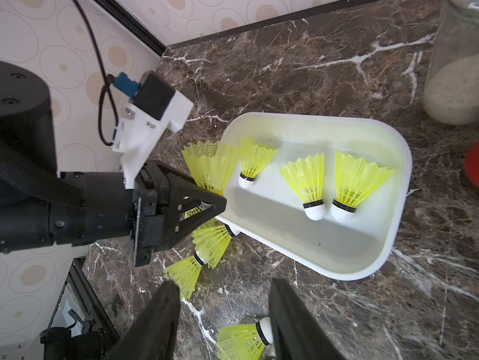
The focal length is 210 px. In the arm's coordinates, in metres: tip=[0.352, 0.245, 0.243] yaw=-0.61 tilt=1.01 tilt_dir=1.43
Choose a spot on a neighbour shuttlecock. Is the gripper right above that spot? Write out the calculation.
Neighbour shuttlecock: at (258, 154)
Spot straight below the gripper: (318, 275)
Error right in the image ≈ -0.070 m
Error up in the image ≈ 0.156 m
Image right, in the arm's axes = (cos(yaw), sin(yaw)) = (cos(-0.61), sin(-0.61)) = (0.820, -0.573)
Image up, in the arm's axes = (-sin(yaw), cos(yaw)) = (0.573, 0.820)
Move = error right × image right + error up × image up = -0.070 × (0.820, -0.573) + 0.156 × (0.573, 0.820) = (0.032, 0.168) m
Goal = tip + move = (0.352, 0.245) + (0.032, 0.168) = (0.384, 0.413) m
Distance to move = √(0.032² + 0.168²) = 0.171 m
Lined up (within 0.02 m)? 0.171 ≥ 0.02, so no
